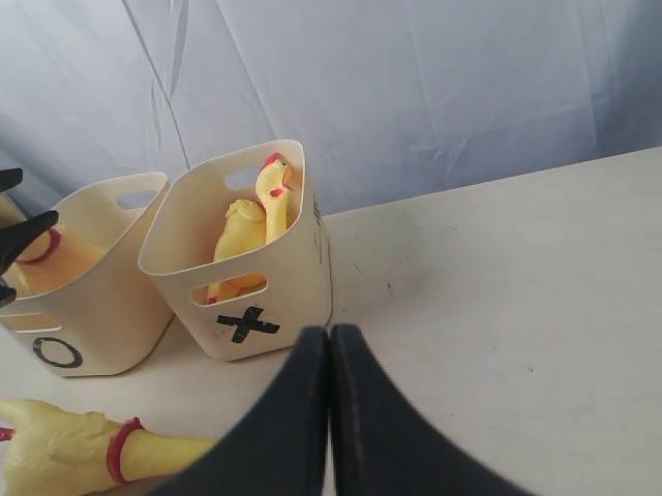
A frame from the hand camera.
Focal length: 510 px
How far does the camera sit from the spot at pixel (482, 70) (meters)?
~0.740 m.

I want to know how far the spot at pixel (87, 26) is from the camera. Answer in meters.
~0.782 m.

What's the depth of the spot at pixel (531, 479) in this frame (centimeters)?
~37.6 cm.

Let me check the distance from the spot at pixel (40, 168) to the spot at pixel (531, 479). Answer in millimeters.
~979 mm.

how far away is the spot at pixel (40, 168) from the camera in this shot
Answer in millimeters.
~990 mm.

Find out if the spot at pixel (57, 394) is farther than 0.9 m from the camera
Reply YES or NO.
NO.

